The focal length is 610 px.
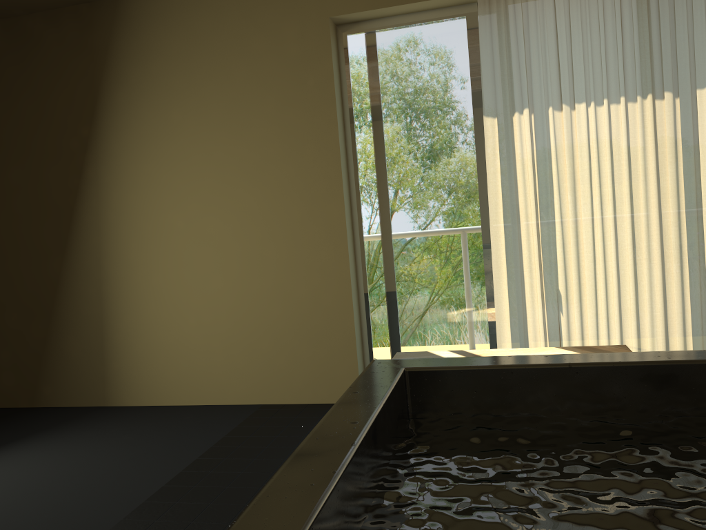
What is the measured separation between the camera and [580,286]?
11.0ft

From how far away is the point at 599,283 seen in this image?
3.32m

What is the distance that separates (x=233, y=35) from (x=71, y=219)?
1.64 meters

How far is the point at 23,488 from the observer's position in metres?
2.82

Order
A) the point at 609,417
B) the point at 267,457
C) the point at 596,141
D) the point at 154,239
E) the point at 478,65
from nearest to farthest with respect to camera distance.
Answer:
the point at 609,417 → the point at 267,457 → the point at 596,141 → the point at 478,65 → the point at 154,239

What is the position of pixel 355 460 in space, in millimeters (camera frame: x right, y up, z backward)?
(4, -301, -899)

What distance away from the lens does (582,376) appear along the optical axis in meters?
1.29

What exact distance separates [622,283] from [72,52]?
3687 mm

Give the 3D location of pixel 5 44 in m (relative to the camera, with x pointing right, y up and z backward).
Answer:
(-2.35, 1.43, -4.13)

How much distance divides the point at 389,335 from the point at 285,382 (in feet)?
2.36

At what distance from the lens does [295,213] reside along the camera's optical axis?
3.74 meters

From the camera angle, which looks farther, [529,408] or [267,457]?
[267,457]

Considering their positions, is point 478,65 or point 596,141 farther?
point 478,65

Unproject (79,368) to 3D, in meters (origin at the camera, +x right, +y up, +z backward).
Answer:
(-1.86, -0.77, -4.17)

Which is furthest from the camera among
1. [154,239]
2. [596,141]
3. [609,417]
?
[154,239]

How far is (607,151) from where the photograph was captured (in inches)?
129

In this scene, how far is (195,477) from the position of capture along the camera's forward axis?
109 inches

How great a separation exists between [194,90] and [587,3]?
2.34m

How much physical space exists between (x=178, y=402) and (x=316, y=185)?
1.69 metres

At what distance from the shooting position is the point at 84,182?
4.06 meters

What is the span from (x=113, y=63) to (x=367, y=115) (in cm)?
169

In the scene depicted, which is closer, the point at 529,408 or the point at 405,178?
the point at 529,408

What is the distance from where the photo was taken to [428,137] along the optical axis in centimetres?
369
